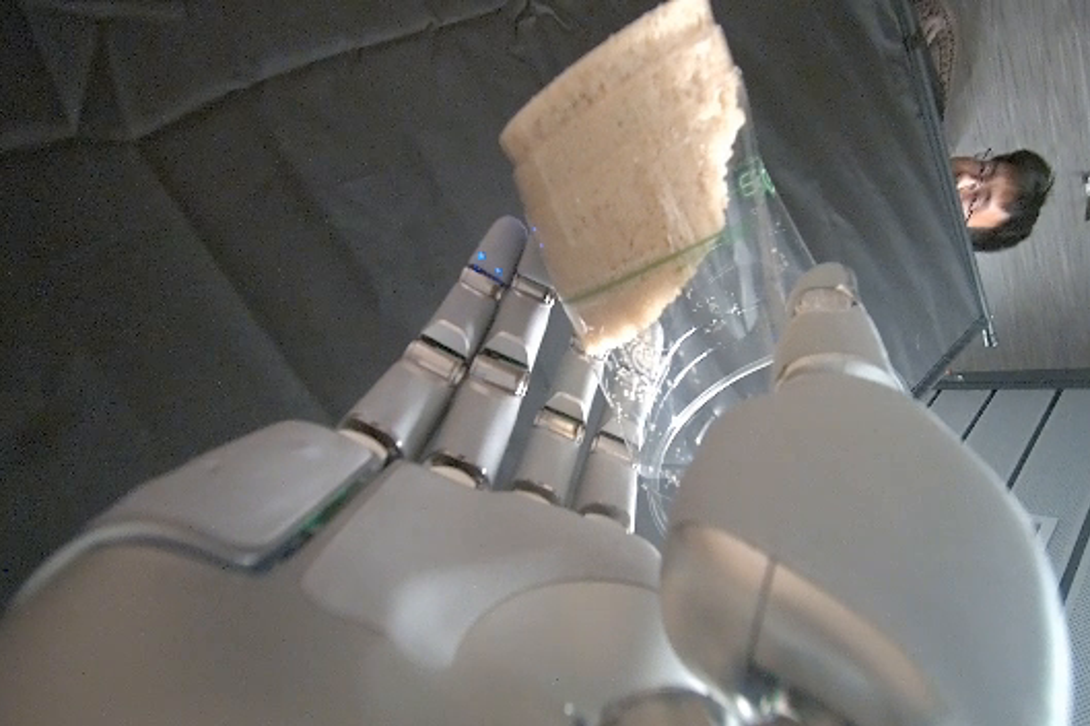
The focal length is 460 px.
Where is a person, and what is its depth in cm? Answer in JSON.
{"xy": [990, 196], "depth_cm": 109.8}
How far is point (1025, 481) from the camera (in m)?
1.60
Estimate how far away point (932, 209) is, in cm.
95.4
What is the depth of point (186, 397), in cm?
38.6
